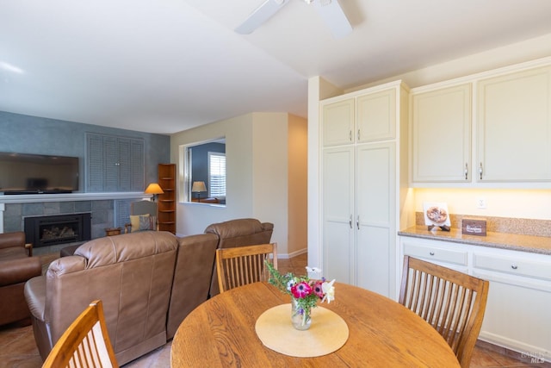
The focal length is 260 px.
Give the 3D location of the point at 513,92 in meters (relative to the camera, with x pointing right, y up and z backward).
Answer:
(1.96, 0.75, -2.15)

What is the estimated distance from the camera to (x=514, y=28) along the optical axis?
2.12m

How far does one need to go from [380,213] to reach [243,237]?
1.36 m

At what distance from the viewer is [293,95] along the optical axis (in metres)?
3.76

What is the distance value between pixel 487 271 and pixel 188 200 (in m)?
6.02

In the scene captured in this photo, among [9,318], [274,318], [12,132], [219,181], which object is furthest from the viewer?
[219,181]

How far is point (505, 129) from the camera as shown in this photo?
2.19 metres

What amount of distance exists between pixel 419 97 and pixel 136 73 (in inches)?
123

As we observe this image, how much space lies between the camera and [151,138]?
6.54m

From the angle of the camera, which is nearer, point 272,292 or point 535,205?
point 272,292

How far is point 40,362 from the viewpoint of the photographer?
1.92m

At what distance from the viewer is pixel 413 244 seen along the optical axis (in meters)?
2.39

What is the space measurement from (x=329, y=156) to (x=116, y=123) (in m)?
4.87

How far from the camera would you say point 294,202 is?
16.0 feet

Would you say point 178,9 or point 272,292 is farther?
point 178,9

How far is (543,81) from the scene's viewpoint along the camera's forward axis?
6.66 feet

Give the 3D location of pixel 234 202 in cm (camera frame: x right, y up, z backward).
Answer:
(-79, -35, -505)

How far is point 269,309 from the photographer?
126 centimetres

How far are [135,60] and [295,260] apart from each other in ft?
12.2

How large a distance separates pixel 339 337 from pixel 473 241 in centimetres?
172

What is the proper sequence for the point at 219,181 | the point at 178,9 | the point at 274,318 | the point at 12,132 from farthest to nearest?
the point at 219,181
the point at 12,132
the point at 178,9
the point at 274,318

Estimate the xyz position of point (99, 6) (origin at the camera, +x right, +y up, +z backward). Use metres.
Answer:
(-1.28, 1.29, -1.90)

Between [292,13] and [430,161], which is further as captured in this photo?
[430,161]
